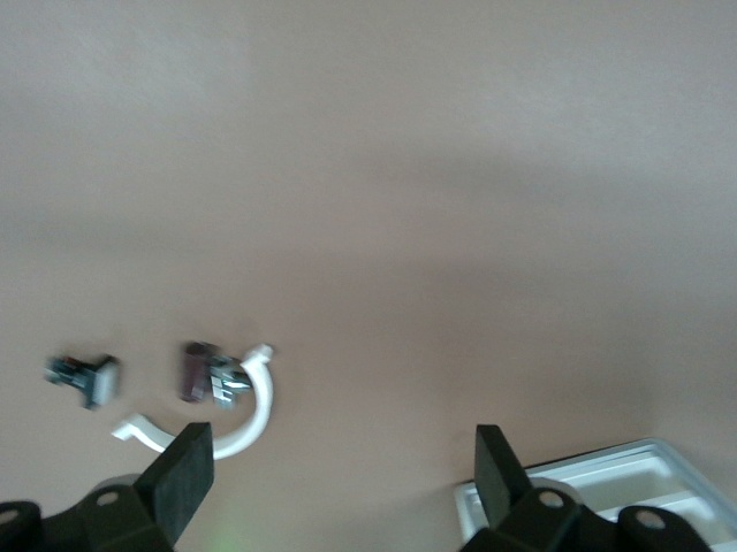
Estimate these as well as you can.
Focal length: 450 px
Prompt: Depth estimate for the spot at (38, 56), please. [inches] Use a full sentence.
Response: The spot at (38, 56) appears at a camera distance of 14.8 inches.

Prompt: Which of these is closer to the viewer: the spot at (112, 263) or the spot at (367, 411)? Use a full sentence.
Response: Of the spot at (112, 263) and the spot at (367, 411), the one in front from the camera's view is the spot at (112, 263).

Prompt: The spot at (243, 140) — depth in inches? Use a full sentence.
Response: The spot at (243, 140) is at a depth of 16.4 inches.

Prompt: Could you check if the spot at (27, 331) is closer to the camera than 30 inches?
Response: Yes.

